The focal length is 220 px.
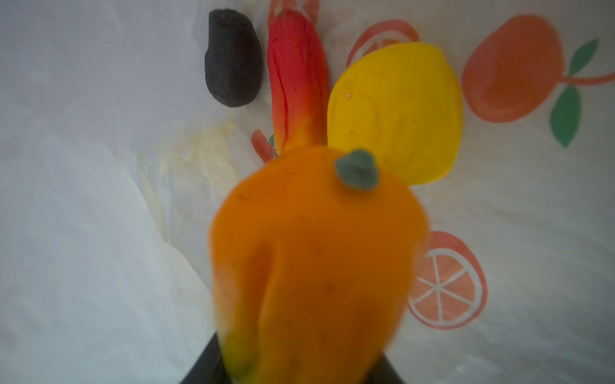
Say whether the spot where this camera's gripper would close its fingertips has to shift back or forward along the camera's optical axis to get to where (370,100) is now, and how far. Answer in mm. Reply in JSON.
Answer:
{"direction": "forward", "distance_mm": 19}

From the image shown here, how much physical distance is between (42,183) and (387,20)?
1.746 feet

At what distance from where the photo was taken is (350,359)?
62mm

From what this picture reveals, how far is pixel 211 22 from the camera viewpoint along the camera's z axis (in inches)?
7.58

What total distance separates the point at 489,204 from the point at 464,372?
5.69 inches

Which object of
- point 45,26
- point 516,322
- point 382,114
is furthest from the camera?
point 45,26

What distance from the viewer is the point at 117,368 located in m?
0.454

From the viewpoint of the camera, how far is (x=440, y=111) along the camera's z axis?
0.105 metres

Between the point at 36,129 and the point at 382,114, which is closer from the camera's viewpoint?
the point at 382,114

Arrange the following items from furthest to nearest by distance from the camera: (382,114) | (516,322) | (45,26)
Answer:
(45,26) > (516,322) > (382,114)

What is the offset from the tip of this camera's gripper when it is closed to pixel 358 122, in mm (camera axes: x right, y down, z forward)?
(39, -87, 27)

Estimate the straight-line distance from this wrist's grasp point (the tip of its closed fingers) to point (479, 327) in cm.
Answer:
16.5

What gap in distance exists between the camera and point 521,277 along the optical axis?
135 millimetres

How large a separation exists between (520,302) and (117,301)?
593 mm

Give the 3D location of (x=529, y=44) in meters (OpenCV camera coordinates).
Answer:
(0.116, -0.067, 0.105)

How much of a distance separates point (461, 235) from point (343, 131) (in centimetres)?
10.9

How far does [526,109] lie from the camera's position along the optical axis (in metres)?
0.111

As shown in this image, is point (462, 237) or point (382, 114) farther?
point (462, 237)

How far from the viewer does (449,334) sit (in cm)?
17.9

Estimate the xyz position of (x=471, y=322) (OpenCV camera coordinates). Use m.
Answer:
(0.138, 0.093, 0.164)

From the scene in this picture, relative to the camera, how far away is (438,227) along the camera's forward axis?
0.159 metres

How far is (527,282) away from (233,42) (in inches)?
10.64

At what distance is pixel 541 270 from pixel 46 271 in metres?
0.632

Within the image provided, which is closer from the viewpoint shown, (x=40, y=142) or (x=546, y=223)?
(x=546, y=223)

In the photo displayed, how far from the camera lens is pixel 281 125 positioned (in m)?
0.176

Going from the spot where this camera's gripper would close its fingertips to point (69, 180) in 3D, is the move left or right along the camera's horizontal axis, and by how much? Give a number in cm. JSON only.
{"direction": "left", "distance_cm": 38.6}

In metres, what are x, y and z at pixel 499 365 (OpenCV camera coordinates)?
(0.156, 0.121, 0.161)
